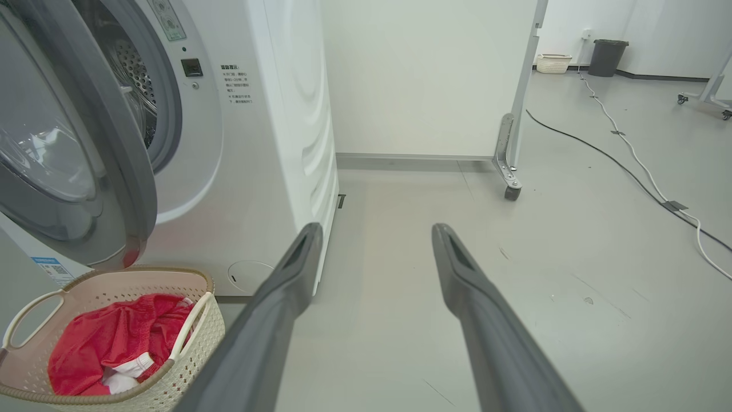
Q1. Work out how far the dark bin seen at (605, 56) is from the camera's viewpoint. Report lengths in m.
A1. 2.329

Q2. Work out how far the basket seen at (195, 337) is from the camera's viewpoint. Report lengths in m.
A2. 0.391

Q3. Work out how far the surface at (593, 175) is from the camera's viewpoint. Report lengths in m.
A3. 1.003

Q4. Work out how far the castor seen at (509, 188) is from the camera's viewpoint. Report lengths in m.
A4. 0.865

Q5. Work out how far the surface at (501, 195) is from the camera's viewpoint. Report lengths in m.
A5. 0.913

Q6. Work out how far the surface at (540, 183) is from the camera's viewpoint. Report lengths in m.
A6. 0.963

